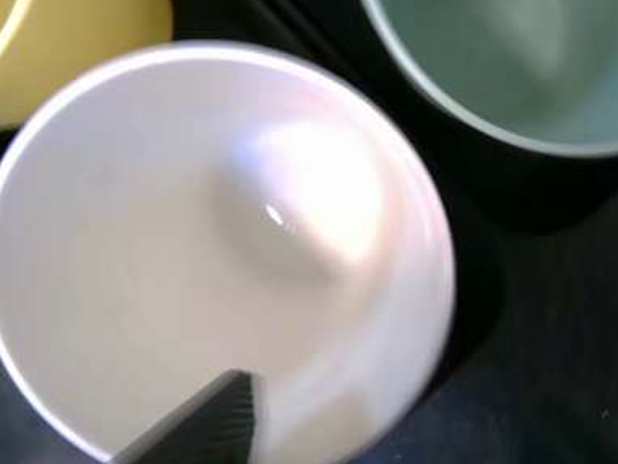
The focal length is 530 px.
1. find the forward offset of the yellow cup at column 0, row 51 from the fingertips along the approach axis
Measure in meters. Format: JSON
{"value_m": 0.011}
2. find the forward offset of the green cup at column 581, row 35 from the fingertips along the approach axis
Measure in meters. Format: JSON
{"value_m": 0.090}
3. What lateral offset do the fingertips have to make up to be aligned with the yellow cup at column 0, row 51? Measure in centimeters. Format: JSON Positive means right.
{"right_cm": -5.8}
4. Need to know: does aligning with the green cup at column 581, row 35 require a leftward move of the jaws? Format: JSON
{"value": false}
